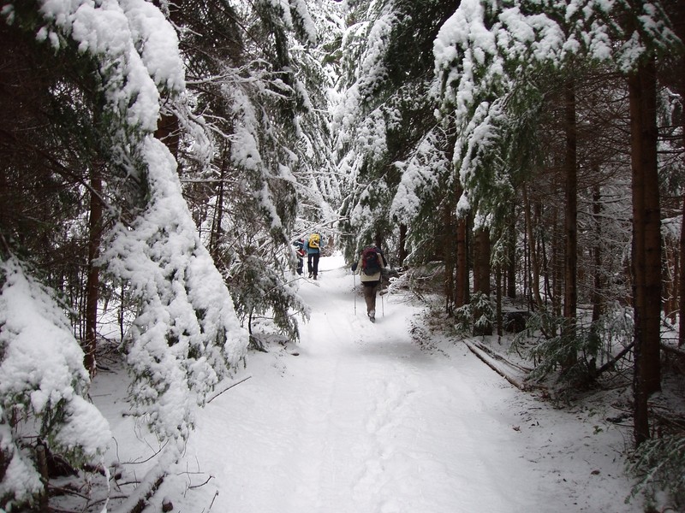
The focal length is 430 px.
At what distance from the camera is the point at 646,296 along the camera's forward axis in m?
4.12

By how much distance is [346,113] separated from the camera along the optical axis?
362 inches

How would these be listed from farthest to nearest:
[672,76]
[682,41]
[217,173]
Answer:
[217,173] > [672,76] > [682,41]

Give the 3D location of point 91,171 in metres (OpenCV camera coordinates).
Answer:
(-2.04, -0.69, 3.48)

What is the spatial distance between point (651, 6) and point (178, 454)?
5396 mm

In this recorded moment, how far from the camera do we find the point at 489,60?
3.59 metres

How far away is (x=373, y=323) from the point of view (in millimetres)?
12641

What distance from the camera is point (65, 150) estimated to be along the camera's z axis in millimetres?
3732

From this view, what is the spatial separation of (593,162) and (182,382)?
6.01 meters

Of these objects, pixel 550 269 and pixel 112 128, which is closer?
pixel 112 128

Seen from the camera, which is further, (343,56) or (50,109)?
(343,56)

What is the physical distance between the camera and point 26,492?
2049 millimetres

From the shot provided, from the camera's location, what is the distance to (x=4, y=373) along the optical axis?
80.2 inches

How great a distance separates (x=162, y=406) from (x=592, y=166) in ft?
21.0

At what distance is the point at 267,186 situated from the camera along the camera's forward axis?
6.35m

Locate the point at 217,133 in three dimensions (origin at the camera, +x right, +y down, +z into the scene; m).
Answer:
(-2.10, -2.05, 7.16)

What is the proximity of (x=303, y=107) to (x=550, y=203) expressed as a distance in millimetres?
6225

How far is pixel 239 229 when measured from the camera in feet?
25.9

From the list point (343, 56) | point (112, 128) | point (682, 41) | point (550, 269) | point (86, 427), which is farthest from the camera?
point (550, 269)

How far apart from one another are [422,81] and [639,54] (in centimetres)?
590

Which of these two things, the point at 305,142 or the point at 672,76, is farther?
the point at 305,142

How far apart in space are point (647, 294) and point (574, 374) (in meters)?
1.80

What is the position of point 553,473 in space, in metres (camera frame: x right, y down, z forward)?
(2.11, 2.17, 4.27)
